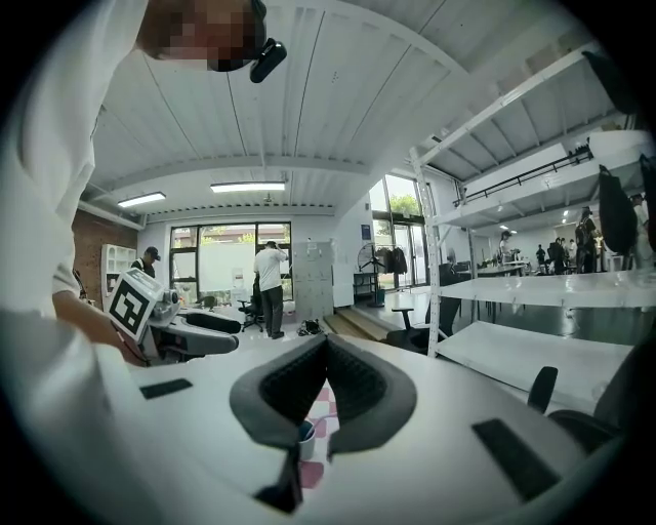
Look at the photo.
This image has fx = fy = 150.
### 3.1 m — is the point at (437, 202) closer than that to the camera? (Y/N)
N

### Can you tell if the point at (464, 185) is more than 0.45 m away from the camera? (Y/N)
Y

### Tell me the distance from the viewpoint to the point at (287, 209). Roughly is fine.
3.6 m

### Determine whether the point at (295, 256) or the point at (415, 185) is closer to the camera.
the point at (295, 256)

### please estimate depth for the point at (402, 244)
Roughly is fine.
4.8 m

